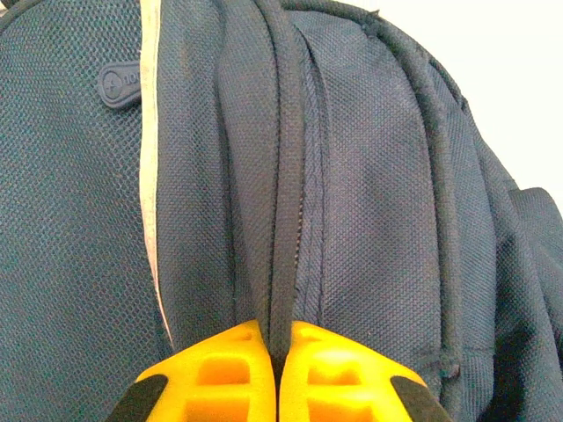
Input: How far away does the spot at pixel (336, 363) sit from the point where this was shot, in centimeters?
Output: about 7.2 cm
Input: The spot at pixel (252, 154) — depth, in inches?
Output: about 3.5 in
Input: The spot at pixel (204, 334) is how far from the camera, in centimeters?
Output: about 10.2 cm
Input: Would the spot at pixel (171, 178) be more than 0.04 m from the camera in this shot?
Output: yes
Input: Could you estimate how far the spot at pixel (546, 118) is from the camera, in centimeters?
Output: about 17.5 cm
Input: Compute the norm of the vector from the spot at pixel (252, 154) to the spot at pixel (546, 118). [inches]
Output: about 6.8 in
